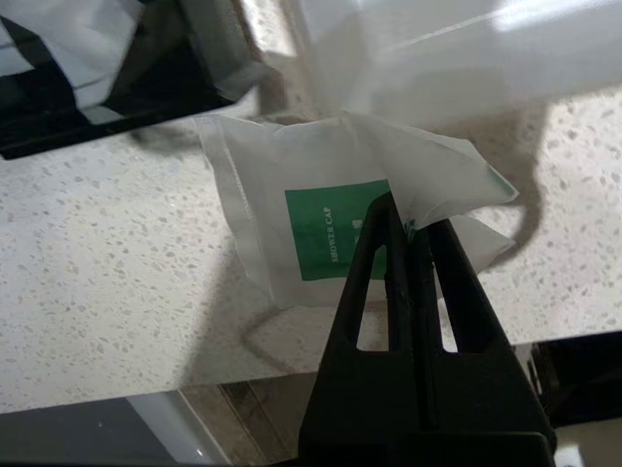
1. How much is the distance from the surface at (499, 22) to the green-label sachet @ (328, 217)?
It's about 10.3 centimeters.
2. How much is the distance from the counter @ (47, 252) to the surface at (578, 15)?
It's about 27.8 centimeters.
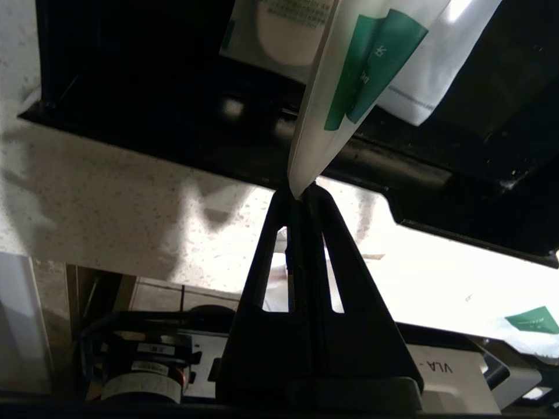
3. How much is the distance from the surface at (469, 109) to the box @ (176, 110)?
It's about 11.7 centimeters.
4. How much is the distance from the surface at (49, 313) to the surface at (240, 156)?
It's about 91.7 centimeters.
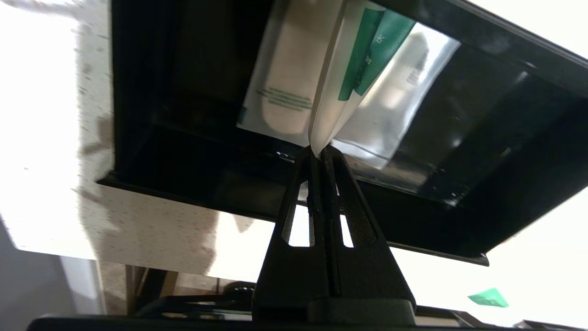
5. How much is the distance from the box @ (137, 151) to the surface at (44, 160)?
It's about 10.0 centimeters.
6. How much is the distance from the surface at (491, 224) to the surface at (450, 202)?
It's about 3.0 centimeters.
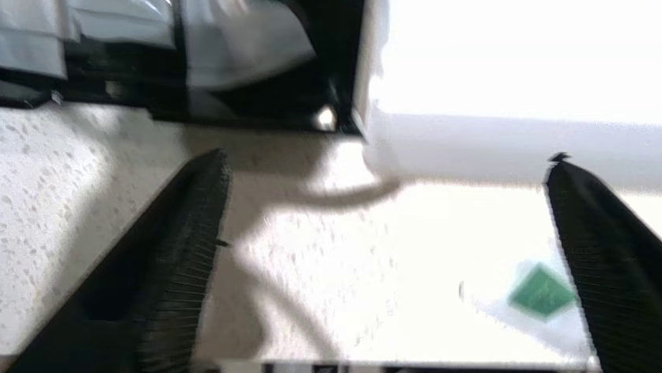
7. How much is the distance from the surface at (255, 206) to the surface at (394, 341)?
It's about 12.7 centimeters.
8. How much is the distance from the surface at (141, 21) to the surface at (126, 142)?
It's about 7.3 centimeters.
